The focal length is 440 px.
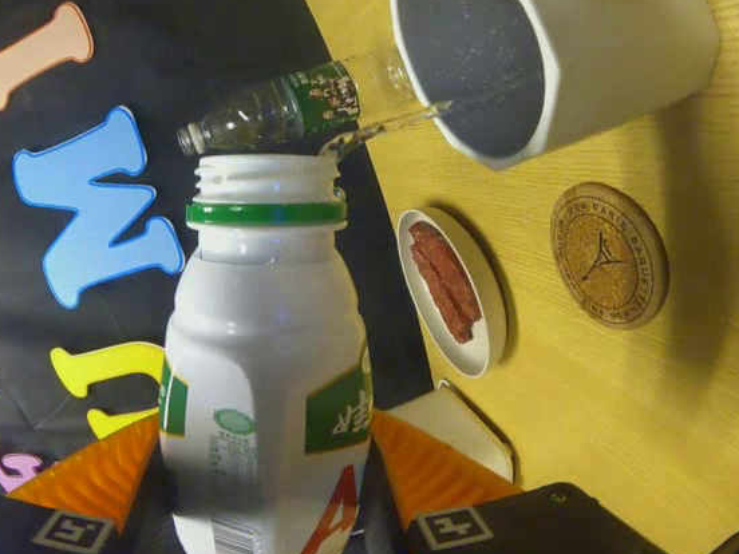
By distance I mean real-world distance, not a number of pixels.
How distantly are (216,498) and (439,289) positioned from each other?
1.257ft

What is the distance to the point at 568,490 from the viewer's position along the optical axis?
8.2cm

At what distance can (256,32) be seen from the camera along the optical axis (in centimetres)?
66.4

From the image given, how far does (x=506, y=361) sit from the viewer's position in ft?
1.38

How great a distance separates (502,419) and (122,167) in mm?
762

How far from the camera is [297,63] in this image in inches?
27.32

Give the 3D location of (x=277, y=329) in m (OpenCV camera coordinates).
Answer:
(-0.019, 0.013, 0.091)

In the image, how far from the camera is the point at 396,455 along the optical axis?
0.11 meters

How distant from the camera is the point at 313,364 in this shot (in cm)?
9.4

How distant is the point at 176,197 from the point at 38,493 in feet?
2.41

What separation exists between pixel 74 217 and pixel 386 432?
81.1 cm

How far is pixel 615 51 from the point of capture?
0.08 meters

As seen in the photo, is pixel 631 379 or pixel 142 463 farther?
pixel 631 379

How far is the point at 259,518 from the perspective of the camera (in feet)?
0.32

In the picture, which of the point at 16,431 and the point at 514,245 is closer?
the point at 514,245

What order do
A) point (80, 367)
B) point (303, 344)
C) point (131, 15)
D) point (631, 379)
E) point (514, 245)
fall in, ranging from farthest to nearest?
point (80, 367)
point (131, 15)
point (514, 245)
point (631, 379)
point (303, 344)

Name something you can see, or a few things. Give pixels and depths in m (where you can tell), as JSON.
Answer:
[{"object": "white cup", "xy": [613, 59], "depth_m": 0.081}, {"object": "white juice bottle", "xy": [267, 363], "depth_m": 0.089}, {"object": "clear plastic bottle", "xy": [280, 110]}, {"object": "round cork coaster", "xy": [609, 253], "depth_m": 0.212}, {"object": "thin clear stream", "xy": [399, 122]}]

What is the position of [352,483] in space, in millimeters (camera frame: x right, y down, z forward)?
(-1, 66, 110)
